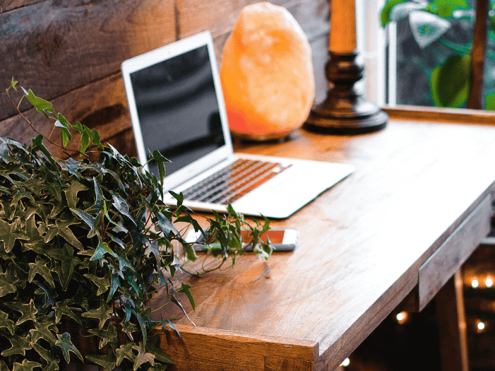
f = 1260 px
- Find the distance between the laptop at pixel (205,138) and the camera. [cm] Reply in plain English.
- The camera is 208 centimetres from the laptop at pixel (205,138).
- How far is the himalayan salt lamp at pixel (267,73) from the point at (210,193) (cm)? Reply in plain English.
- Looks like 31 centimetres.
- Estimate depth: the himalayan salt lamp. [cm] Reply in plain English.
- 217 centimetres.
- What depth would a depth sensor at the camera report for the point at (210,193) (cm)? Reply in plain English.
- About 198 centimetres.
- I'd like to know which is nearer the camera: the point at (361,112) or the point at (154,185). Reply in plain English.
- It looks like the point at (154,185) is nearer.
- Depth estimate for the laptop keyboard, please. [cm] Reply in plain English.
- Somewhere near 203 centimetres.
